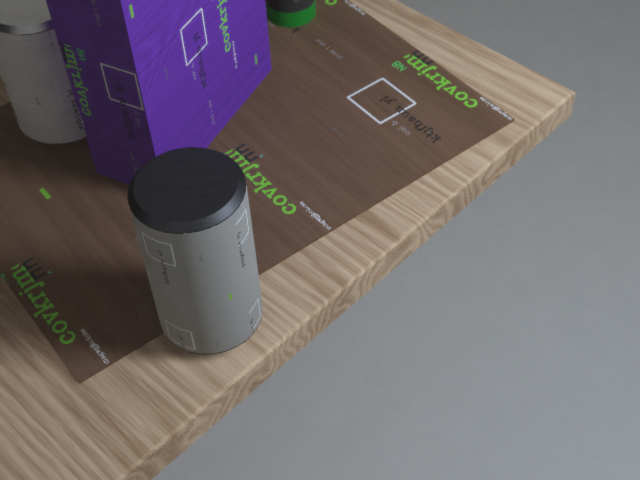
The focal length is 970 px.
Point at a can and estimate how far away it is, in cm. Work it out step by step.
Position in the image: (198, 248)
Endpoints: (145, 264), (253, 237)
Apparent span = √((253 − 145)² + (264 − 237)²) = 111 px
True span ≈ 6.3 cm
Distance = focal length × true span / apparent span = 970 × 6.3 / 111 = 55.1 cm
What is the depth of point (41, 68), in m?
0.68
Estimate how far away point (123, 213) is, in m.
0.69
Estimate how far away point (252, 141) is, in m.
0.73
